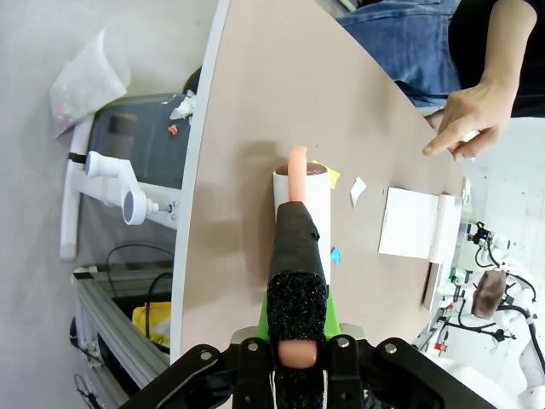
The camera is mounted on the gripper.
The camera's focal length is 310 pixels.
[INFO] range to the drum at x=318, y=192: 227 millimetres
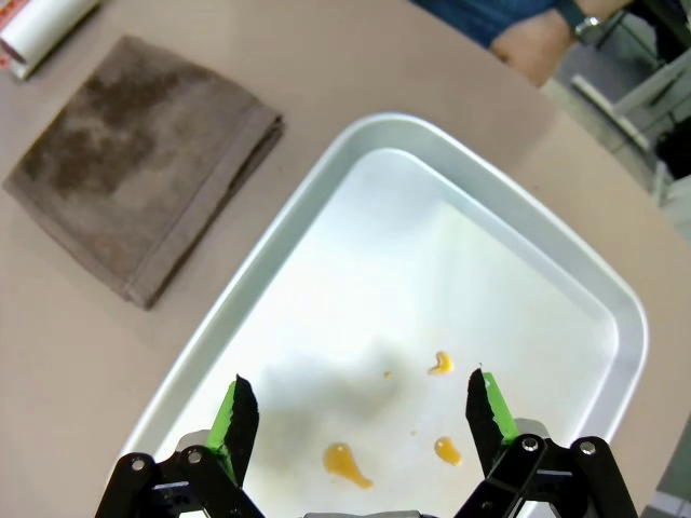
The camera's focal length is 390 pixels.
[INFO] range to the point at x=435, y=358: 252 millimetres
